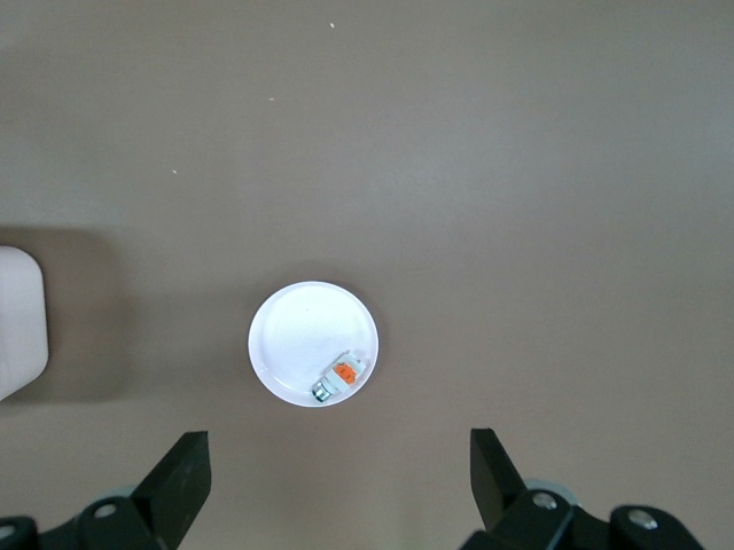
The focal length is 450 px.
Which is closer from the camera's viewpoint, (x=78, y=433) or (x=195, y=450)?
(x=195, y=450)

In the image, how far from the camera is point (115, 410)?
0.65m

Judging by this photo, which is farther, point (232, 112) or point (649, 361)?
point (649, 361)

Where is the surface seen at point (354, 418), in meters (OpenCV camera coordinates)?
(-0.022, 0.214, 0.666)

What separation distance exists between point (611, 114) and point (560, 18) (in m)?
0.15

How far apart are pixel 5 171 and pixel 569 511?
77.0 centimetres

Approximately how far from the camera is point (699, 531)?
0.71 meters

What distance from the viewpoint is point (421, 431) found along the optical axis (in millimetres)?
673

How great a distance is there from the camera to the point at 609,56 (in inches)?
24.42

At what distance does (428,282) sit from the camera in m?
0.65

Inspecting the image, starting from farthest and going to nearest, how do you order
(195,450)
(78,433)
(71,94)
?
(78,433), (71,94), (195,450)

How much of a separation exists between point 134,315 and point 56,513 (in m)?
0.33

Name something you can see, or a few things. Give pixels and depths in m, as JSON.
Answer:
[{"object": "plate", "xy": [312, 332], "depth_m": 0.641}]

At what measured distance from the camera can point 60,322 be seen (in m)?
0.63

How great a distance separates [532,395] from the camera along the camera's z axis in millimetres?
673

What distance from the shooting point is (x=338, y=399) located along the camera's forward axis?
64.1 centimetres

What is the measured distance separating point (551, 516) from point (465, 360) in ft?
1.90

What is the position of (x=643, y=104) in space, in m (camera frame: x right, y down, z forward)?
(0.393, -0.247, 0.630)
